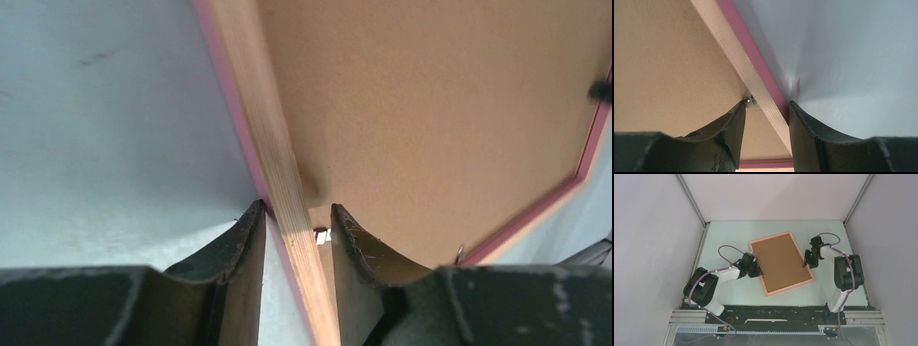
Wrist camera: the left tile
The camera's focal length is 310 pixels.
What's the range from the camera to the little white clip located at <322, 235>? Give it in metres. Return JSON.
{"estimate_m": 0.175}

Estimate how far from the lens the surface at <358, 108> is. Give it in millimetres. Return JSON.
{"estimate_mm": 155}

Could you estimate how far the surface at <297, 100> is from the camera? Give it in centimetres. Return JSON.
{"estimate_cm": 13.7}

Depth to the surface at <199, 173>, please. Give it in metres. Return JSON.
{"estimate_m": 0.129}

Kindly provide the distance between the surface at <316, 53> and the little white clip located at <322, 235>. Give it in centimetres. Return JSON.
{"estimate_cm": 9.6}

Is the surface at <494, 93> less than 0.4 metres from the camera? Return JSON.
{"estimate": true}

